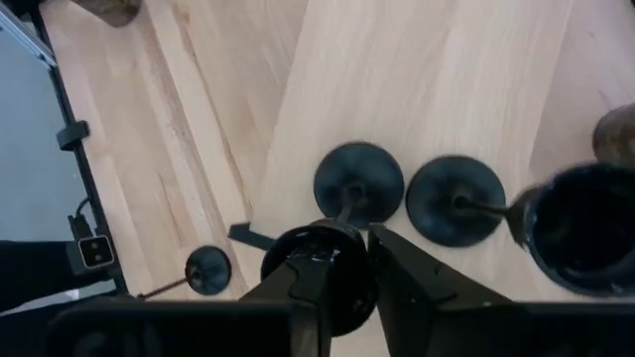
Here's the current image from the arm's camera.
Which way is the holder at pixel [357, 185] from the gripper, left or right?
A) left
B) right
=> B
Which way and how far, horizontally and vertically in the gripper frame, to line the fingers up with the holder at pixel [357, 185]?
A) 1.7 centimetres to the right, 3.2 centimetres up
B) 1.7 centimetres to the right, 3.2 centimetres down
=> B
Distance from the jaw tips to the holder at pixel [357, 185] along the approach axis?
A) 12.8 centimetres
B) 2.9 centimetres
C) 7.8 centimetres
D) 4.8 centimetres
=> A
